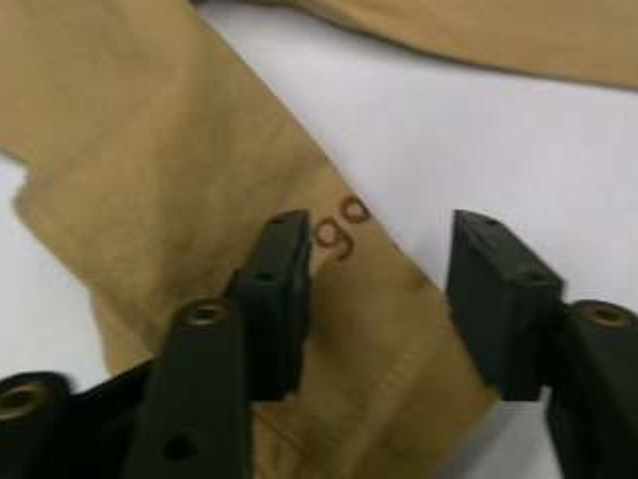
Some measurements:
camera range to the surface at [82, 424] - 2.5 inches
range to the surface at [353, 308] - 4.1 inches
the surface at [18, 328] observed depth - 5.3 inches
